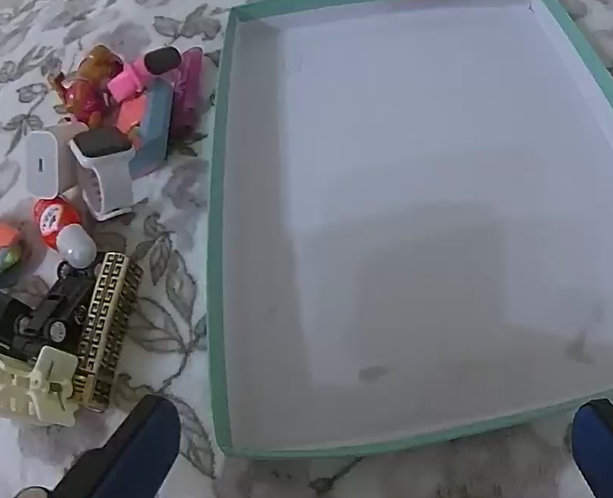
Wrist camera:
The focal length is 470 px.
Prompt: I want to know how far the point at 332,10 is from the camera. [cm]
Response: 31.4

Prompt: Looking at this photo, what's the depth of the point at 335,0? [cm]
Response: 30.9

Prompt: Give me the depth of the point at 10,311. [cm]
Response: 22.6

Prompt: Can you tell how much farther the camera is from the point at 81,169 than from the point at 488,374? [cm]
Response: 8.0

Prompt: Need depth of the point at 559,382 from the camera. [cm]
Response: 18.1

Prompt: So how far away from us is the point at 349,479 in this picture? [cm]
Response: 18.3

